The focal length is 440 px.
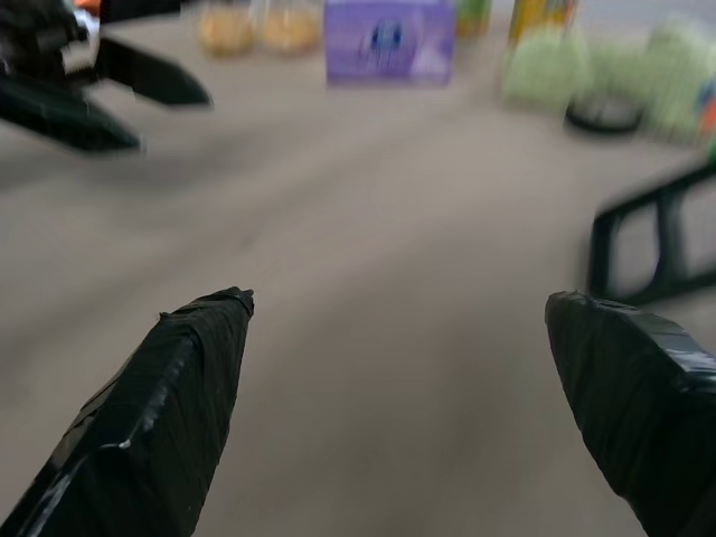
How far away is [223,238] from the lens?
0.24 meters

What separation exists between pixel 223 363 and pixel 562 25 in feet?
1.54

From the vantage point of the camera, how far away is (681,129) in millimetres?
295

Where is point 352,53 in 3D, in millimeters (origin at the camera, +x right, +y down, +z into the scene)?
(1, -188, 383)

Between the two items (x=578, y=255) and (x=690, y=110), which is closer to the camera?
(x=578, y=255)

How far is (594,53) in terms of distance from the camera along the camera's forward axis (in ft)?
1.11

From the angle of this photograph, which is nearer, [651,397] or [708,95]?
[651,397]

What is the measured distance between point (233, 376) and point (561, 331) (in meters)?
0.07

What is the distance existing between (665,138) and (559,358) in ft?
0.94

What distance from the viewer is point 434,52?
37.9cm

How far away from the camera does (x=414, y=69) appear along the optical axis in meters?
0.39

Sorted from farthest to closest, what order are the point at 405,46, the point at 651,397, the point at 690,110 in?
the point at 405,46 → the point at 690,110 → the point at 651,397

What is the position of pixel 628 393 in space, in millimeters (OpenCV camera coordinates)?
(45, 20, 70)

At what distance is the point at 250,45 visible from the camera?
1.542 feet

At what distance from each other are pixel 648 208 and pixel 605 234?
0.02m

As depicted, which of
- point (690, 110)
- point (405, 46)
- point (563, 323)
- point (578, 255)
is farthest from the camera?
point (405, 46)

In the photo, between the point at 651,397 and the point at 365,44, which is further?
the point at 365,44

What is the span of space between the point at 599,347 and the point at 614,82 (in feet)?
1.07

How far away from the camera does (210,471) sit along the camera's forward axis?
7.5cm

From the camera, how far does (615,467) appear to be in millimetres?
73

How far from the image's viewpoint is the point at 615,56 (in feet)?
1.09

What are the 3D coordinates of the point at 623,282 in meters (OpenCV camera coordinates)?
(0.122, 0.006, 0.196)

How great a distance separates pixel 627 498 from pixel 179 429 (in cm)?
7.2
